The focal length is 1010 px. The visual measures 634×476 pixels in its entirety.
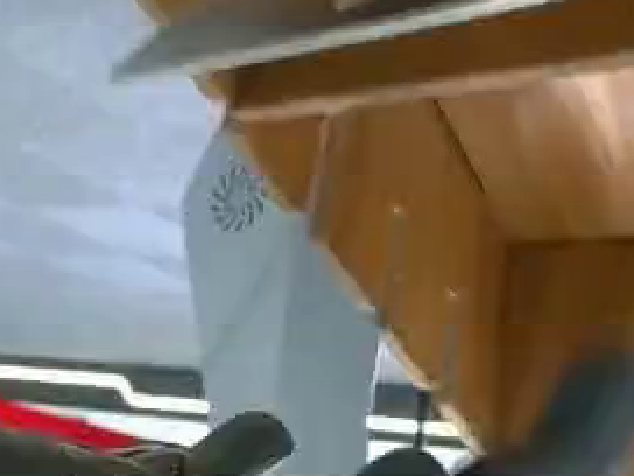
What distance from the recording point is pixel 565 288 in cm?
21.9

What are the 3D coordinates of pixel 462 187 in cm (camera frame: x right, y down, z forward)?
(3.1, -1.1, 21.5)

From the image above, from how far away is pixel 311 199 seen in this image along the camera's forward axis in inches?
6.84

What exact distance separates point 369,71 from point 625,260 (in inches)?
3.84

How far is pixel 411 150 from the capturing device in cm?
20.0

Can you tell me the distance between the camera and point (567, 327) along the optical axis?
0.703 ft

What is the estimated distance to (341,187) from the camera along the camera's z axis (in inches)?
7.11

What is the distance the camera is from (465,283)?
0.704ft

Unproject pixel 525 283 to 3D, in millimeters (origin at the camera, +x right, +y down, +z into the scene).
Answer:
(47, 10, 225)

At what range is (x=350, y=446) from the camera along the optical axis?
1.242 metres

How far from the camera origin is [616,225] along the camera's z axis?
21.4 centimetres

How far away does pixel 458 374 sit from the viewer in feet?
0.680

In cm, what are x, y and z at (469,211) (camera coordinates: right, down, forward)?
(3.3, -0.6, 21.7)
